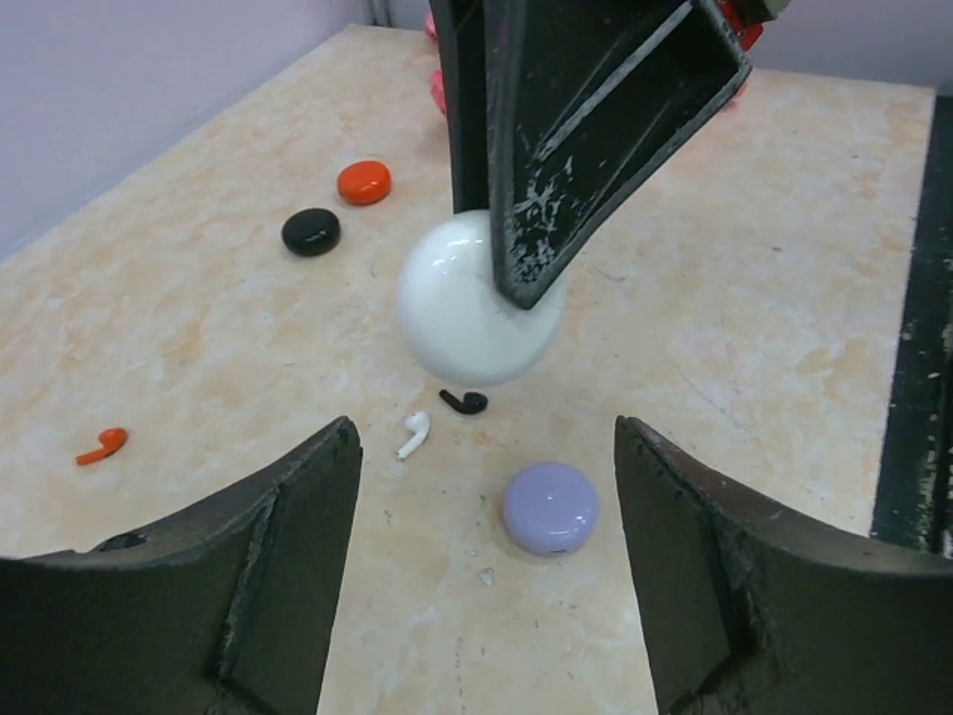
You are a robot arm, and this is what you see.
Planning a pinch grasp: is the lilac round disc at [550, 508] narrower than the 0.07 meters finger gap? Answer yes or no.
Yes.
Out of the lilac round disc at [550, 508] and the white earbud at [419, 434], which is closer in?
The lilac round disc.
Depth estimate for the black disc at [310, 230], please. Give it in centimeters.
47.5 centimeters.
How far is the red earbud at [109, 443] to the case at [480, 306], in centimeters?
33.5 centimeters.
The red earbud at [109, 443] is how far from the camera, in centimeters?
37.1 centimeters.
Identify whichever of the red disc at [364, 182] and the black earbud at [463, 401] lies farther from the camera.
The red disc.
